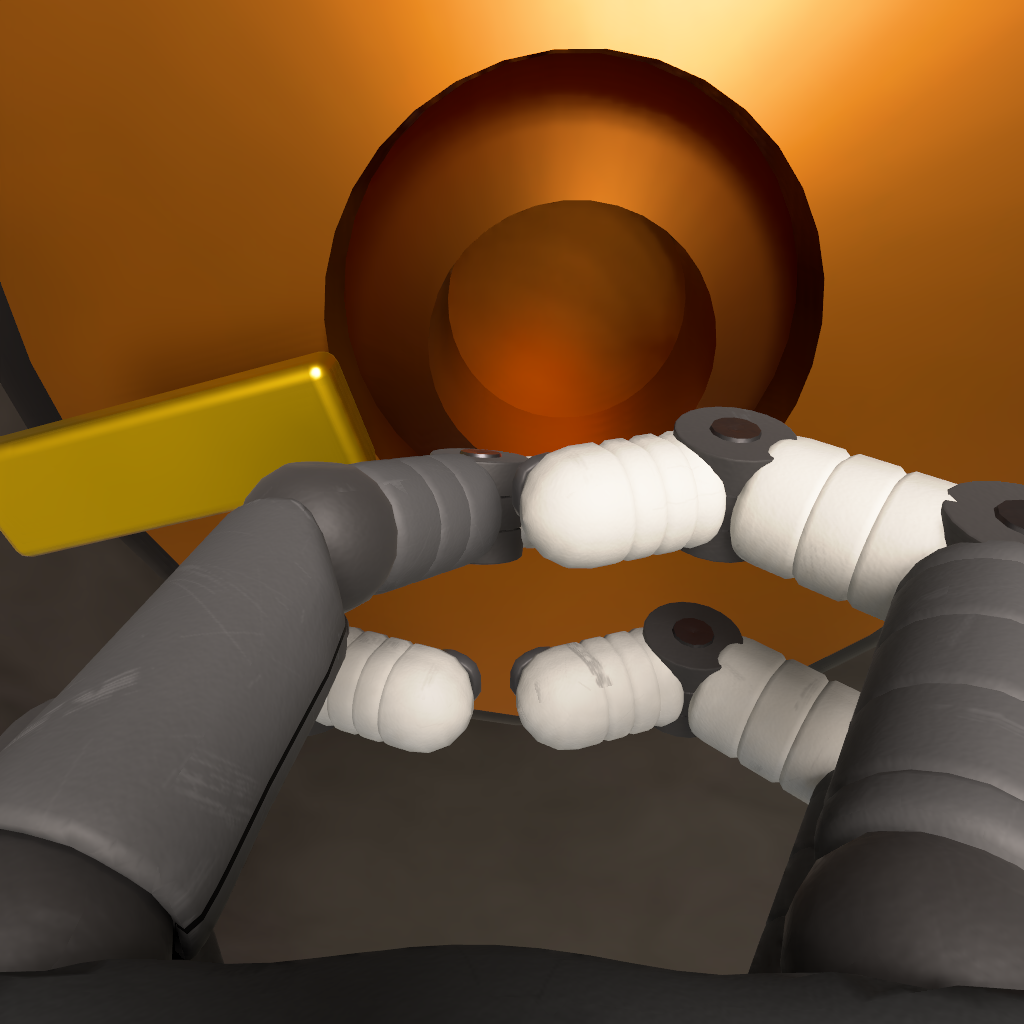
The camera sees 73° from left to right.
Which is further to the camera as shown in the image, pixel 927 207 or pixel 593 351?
pixel 593 351

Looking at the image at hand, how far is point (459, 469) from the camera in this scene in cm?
9.9

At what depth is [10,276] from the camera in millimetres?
139

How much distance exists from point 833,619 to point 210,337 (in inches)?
6.17

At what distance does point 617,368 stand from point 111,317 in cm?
10.4

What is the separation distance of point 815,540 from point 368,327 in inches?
3.63

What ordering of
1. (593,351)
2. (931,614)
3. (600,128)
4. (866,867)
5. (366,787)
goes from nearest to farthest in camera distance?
(866,867), (931,614), (600,128), (593,351), (366,787)

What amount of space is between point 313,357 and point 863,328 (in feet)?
0.32

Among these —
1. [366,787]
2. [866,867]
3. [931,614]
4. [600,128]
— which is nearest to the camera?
[866,867]

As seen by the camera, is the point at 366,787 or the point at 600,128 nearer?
the point at 600,128

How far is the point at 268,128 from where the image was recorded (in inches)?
4.49

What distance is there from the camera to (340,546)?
3.03 inches

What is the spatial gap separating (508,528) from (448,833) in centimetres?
22.4

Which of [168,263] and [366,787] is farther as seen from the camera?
[366,787]

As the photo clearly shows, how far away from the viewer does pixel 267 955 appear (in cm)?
34.6

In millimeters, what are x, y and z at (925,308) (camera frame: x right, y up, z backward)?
(75, 37, -126)

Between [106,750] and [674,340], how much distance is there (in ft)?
0.43

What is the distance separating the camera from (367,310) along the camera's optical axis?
0.13 m

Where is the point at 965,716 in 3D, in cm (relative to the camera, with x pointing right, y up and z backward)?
(3.4, -1.5, -5.2)

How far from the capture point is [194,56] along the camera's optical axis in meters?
0.11

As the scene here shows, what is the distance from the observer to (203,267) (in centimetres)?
12.8

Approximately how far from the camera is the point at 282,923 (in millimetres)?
330

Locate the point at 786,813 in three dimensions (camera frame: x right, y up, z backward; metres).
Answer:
(0.108, -0.119, -0.273)
